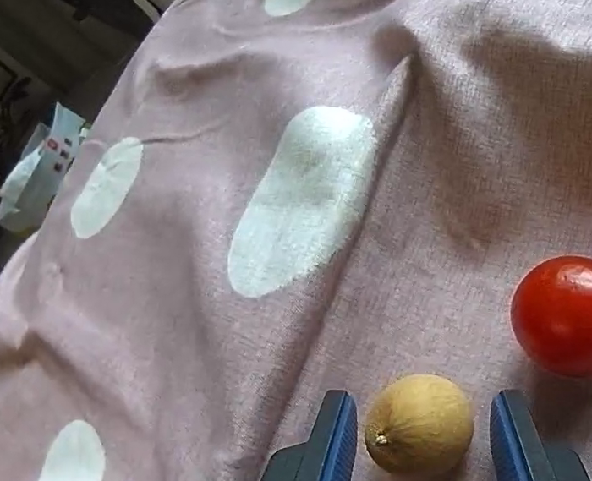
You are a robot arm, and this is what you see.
Which one's further back, the spot at <30, 220> or the spot at <499, 187>?
=> the spot at <30, 220>
what depth is the spot at <76, 206> at
=> 33.4 cm
what depth is the spot at <17, 480> at
=> 25.0 cm
please estimate depth for the spot at <10, 365>
=> 30.8 cm
Are the camera and the spot at <16, 305> separated by more than 14 cm? Answer yes or no.
=> yes
how far the spot at <499, 187> from the spot at <17, 480>
=> 29.3 cm
Guess how far the spot at <117, 195> is from the lens.
=> 30.1 cm
